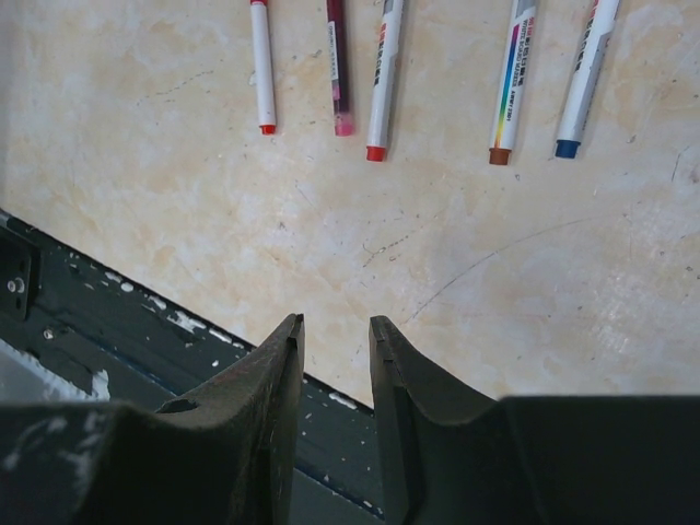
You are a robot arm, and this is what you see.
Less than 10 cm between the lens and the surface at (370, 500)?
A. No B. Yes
A
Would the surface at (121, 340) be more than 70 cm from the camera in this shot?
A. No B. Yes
A
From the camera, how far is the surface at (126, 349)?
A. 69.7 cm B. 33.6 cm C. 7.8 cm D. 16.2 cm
B
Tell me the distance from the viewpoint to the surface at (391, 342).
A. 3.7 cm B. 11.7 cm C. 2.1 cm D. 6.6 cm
B
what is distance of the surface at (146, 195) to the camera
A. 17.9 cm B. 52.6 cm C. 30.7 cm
C
